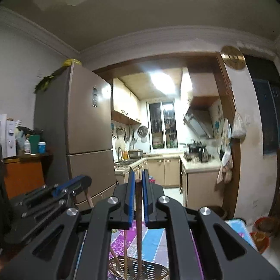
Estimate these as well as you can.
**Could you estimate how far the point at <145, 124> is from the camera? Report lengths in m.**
It's about 3.59 m away.

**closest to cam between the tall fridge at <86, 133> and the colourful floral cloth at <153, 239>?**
The colourful floral cloth is closer.

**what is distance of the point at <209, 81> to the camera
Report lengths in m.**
1.42 m from the camera.

